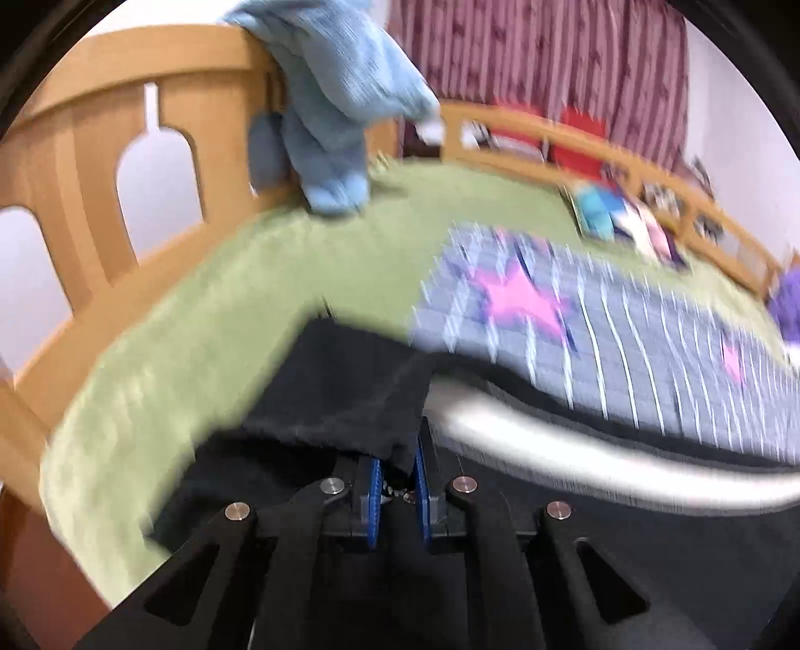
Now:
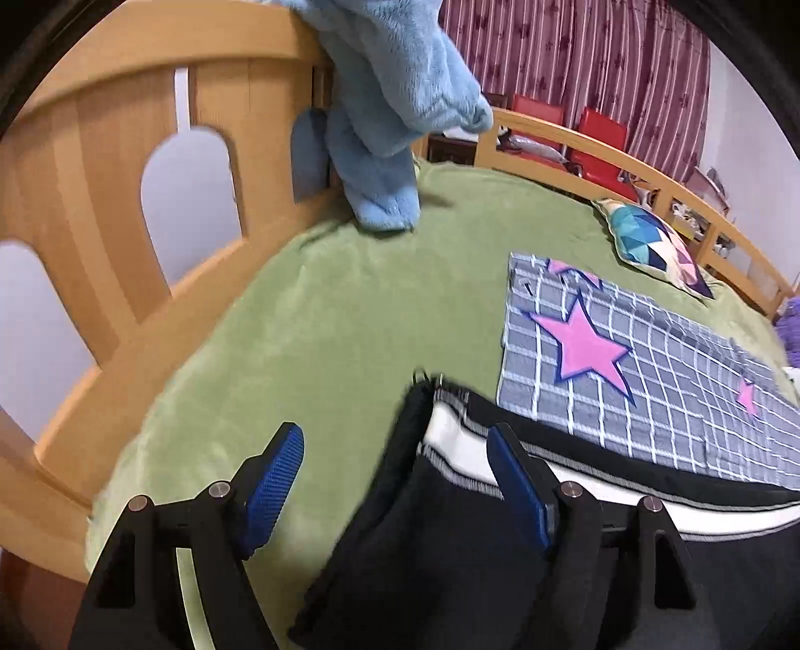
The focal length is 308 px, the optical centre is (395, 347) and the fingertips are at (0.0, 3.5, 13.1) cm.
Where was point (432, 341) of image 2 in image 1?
[355, 293]
